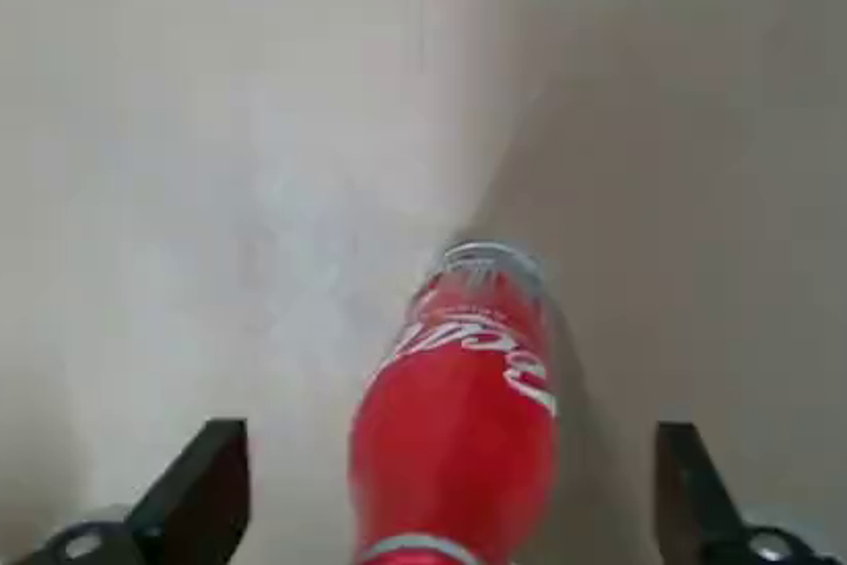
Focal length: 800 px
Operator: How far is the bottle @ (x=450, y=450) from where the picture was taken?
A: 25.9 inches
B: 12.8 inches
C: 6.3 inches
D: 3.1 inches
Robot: C
